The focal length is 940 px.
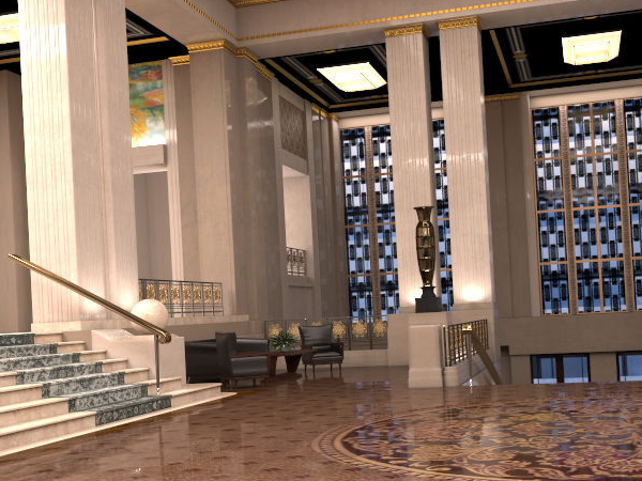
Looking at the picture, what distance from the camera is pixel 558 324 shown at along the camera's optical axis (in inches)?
907

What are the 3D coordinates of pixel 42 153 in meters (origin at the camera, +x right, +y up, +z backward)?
(-3.70, 1.15, -12.60)

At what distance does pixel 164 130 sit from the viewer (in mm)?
19303

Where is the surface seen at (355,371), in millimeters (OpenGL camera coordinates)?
(605, -2282, -16283)

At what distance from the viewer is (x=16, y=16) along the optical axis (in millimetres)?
16514

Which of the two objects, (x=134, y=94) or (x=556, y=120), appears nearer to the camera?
(x=134, y=94)

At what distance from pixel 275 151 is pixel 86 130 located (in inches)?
327

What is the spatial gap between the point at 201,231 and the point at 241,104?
2704 mm

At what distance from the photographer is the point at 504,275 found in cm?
2380

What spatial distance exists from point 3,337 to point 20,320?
27.8ft

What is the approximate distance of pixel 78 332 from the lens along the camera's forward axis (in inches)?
483

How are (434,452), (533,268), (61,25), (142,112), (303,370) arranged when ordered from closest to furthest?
(434,452) < (61,25) < (303,370) < (142,112) < (533,268)

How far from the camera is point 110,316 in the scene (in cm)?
1335

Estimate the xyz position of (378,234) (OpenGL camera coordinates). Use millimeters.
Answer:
(1539, 146, -25422)

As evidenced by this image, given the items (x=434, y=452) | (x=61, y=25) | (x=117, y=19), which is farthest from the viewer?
(x=117, y=19)

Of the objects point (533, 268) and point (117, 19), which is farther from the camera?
point (533, 268)

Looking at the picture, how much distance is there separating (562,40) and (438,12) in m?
3.59

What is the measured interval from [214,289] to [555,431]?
35.1 feet

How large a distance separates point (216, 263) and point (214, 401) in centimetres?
655

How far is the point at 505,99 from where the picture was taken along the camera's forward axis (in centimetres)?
2411

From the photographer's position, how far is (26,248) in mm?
19611

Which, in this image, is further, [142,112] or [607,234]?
[607,234]

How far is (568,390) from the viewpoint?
35.1 feet
